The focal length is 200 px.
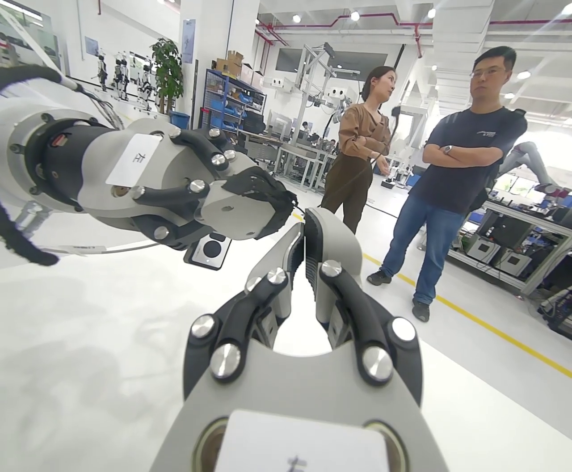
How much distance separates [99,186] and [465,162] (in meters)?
1.436

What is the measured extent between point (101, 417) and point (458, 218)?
1.687 m

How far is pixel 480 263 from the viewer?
2514mm

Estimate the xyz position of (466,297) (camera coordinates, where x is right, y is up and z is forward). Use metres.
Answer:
(1.612, -0.754, 1.968)

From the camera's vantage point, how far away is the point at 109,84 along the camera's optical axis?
14.471 ft

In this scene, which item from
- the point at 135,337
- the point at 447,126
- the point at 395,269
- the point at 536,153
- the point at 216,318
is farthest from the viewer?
the point at 536,153

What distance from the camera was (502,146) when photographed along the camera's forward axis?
3.438ft

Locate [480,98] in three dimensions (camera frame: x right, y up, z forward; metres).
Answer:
(0.979, 0.678, 1.103)

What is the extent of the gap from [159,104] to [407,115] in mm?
5857

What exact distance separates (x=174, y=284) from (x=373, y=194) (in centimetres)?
522.4

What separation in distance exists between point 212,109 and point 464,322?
17.271 ft

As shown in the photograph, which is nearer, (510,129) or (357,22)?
(510,129)

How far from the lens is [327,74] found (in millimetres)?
4198

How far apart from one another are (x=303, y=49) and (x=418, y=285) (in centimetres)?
428.6

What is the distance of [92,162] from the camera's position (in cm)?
11.9

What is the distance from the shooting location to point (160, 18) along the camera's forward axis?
176.09 inches

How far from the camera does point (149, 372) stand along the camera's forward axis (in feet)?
0.733

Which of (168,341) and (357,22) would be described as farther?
(357,22)

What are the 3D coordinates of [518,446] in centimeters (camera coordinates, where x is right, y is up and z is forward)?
(29.5, -30.9, 26.6)

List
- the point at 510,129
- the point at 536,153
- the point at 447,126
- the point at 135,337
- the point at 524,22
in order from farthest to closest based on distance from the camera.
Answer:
the point at 524,22 > the point at 536,153 > the point at 447,126 > the point at 510,129 > the point at 135,337

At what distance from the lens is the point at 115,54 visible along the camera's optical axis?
4.315 meters

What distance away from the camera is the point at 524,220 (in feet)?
7.459
